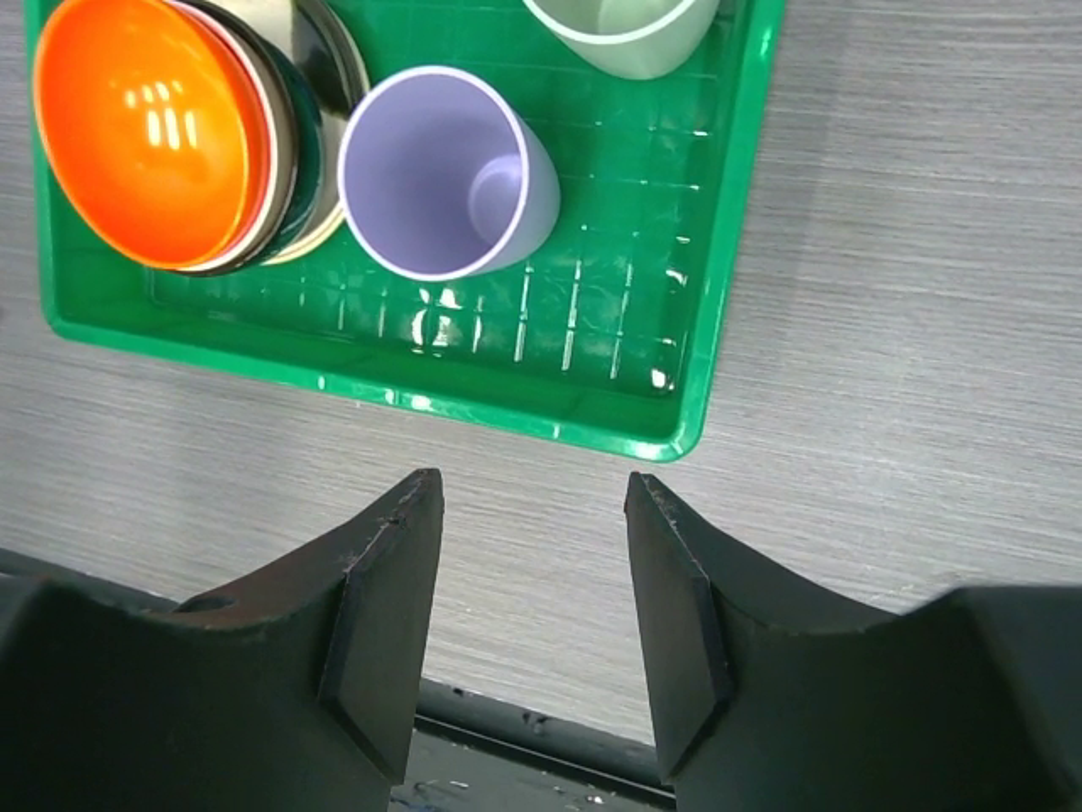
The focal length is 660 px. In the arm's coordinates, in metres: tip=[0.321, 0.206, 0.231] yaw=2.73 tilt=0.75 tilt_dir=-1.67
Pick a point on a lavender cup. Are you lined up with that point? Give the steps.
Lavender cup: at (448, 192)
Going straight down, the gripper lands at: (649, 375)
Offset right in the image ≈ -0.099 m
Offset up in the image ≈ 0.092 m
Image right, in the arm's axes = (cos(yaw), sin(yaw)) = (cos(2.73), sin(2.73)) = (-0.916, 0.400)
Image up, in the arm's axes = (-sin(yaw), cos(yaw)) = (-0.400, -0.916)
Move = offset right · image right + offset up · image up = -0.099 · (-0.916, 0.400) + 0.092 · (-0.400, -0.916) = (0.054, -0.124) m
Target = tip + move = (0.321, 0.206) + (0.054, -0.124) = (0.375, 0.082) m
Length of the move = √(0.054² + (-0.124)²) = 0.135 m
Lined up (within 0.02 m)? 0.135 ≥ 0.02, so no
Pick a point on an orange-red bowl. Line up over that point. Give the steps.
Orange-red bowl: at (149, 127)
Going straight down, the gripper lands at: (649, 375)
Offset right in the image ≈ -0.217 m
Offset up in the image ≈ 0.115 m
Image right, in the arm's axes = (cos(yaw), sin(yaw)) = (cos(2.73), sin(2.73)) = (-0.916, 0.400)
Image up, in the arm's axes = (-sin(yaw), cos(yaw)) = (-0.400, -0.916)
Move = offset right · image right + offset up · image up = -0.217 · (-0.916, 0.400) + 0.115 · (-0.400, -0.916) = (0.153, -0.192) m
Target = tip + move = (0.321, 0.206) + (0.153, -0.192) = (0.474, 0.014) m
Length of the move = √(0.153² + (-0.192)²) = 0.246 m
Lined up before the move (within 0.02 m)? 0.246 ≥ 0.02, so no
